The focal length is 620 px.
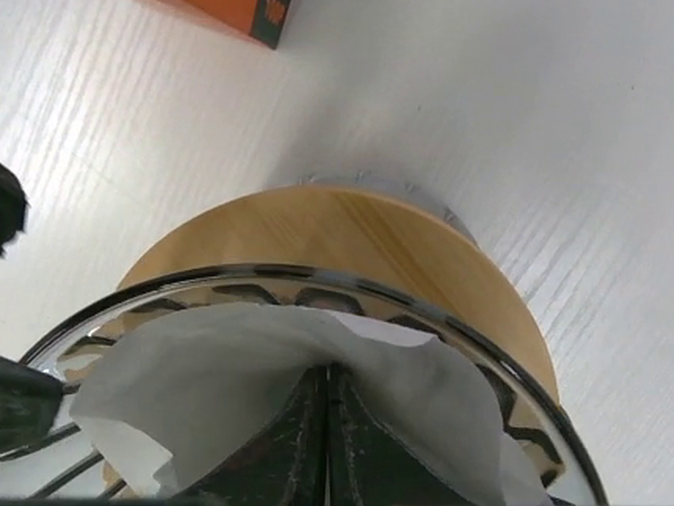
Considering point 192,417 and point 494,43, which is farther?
point 494,43

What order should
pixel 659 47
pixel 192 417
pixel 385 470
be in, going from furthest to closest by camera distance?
pixel 659 47
pixel 192 417
pixel 385 470

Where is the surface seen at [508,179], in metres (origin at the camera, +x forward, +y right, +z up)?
(0.239, 0.066, 0.028)

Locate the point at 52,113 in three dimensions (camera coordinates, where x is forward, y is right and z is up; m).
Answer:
(0.250, -0.114, 0.055)

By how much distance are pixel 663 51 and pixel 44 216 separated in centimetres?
25.0

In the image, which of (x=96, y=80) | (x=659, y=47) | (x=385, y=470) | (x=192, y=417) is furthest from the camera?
(x=96, y=80)

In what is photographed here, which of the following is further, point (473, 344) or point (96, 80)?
point (96, 80)

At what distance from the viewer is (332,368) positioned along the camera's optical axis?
0.131m

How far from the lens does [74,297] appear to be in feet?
0.869

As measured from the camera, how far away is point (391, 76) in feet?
0.771

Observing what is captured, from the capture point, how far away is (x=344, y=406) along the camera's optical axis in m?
0.107

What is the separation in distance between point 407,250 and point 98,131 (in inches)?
6.41

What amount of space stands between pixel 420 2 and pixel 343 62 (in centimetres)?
3.5

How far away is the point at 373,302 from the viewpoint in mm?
135

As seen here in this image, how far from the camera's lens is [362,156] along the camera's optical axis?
0.242 metres

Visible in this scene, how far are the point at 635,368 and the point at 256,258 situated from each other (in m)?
0.183

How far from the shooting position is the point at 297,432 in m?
0.095

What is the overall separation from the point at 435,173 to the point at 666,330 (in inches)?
4.46

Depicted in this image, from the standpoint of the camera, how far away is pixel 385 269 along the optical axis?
0.141 metres

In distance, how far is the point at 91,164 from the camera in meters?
0.252

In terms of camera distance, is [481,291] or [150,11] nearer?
[481,291]

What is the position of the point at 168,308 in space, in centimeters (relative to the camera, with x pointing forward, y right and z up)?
(13.7, -3.7, -1.3)

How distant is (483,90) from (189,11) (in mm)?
115
